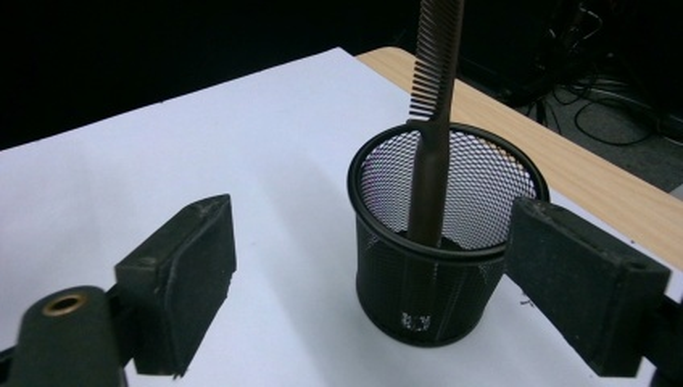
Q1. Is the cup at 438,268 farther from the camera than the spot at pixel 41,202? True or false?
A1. false

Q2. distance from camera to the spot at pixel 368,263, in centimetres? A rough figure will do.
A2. 18 cm or so.

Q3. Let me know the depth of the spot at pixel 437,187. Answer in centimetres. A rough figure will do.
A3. It's about 16 cm away.

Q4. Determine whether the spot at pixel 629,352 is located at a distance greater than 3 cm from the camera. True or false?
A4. true

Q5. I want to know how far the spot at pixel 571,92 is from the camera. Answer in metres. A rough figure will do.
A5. Depth: 1.56 m.

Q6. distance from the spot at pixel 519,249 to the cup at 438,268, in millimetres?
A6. They're about 58 mm apart.

